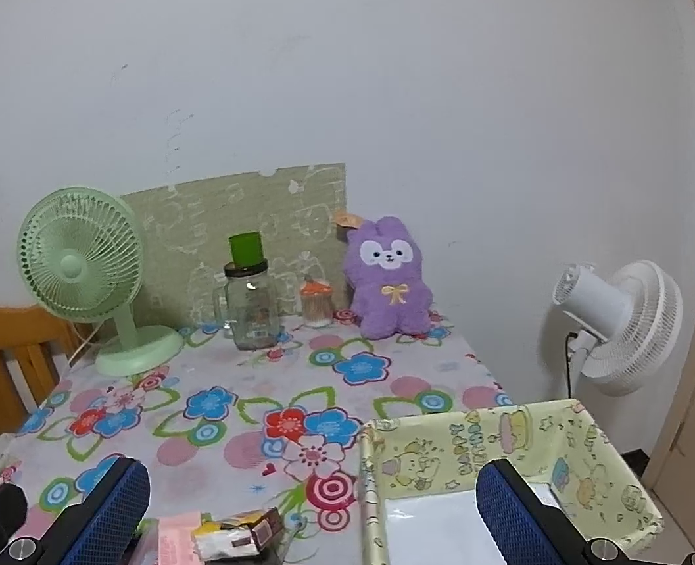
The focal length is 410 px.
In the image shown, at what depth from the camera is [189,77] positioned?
640 mm

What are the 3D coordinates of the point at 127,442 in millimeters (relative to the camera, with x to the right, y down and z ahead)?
(-276, 194, 426)

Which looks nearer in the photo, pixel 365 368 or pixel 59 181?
pixel 365 368

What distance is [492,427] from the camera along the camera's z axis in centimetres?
30.3

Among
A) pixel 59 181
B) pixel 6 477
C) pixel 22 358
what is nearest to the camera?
pixel 6 477

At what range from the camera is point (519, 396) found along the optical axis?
92.5cm

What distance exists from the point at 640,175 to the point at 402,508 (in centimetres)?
95.7

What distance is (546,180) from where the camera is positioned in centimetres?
77.4

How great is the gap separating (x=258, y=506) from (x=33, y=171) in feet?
2.56

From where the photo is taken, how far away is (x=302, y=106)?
0.69 metres

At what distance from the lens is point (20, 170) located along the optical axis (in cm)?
62.3

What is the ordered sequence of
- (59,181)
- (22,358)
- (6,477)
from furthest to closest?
(22,358) → (59,181) → (6,477)

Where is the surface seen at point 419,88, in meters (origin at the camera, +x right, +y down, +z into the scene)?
(0.139, -0.369, 0.697)

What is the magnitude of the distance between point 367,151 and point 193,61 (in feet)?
1.20

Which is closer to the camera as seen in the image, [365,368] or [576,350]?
[365,368]

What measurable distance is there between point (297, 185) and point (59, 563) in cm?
71.8

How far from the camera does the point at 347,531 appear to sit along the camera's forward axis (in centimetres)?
30.3

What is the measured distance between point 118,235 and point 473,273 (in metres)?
0.66

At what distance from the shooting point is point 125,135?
25.65 inches

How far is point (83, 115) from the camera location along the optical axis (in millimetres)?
623

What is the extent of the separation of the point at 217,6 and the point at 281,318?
0.63 m

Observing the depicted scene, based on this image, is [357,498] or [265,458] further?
[265,458]

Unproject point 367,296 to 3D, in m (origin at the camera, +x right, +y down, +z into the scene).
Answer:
(0.032, 0.022, 0.668)
